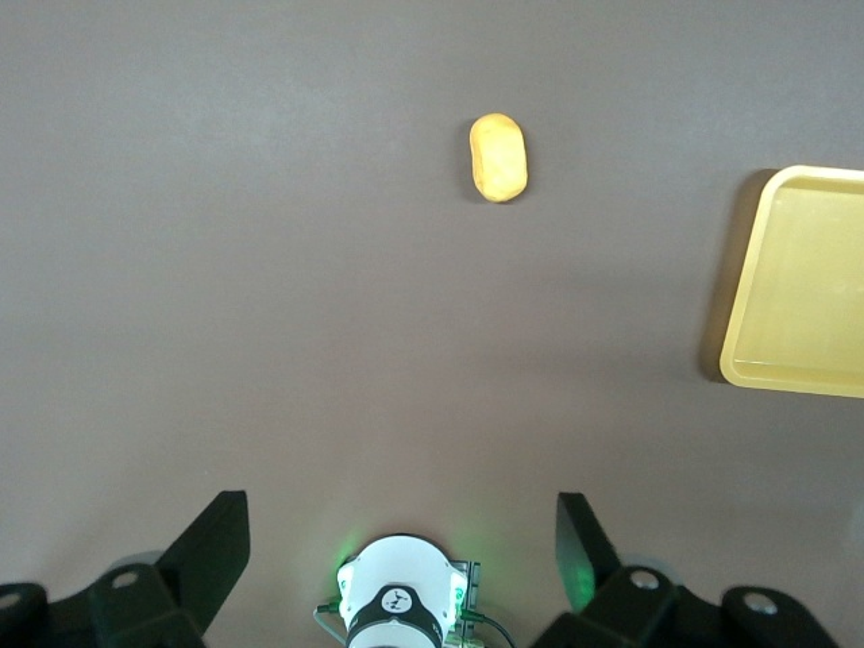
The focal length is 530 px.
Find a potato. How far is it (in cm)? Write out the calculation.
Location: (500, 165)
Endpoints: (494, 113), (502, 202)
Span in pixels = √((502 − 494)² + (202 − 113)²) = 89 px
Actual span ≈ 9.2 cm
Depth = focal length × actual span ÷ span in pixels = 530 × 9.2 ÷ 89 = 54.8 cm
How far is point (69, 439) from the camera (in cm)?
73.0
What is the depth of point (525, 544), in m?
0.736
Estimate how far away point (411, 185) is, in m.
0.618
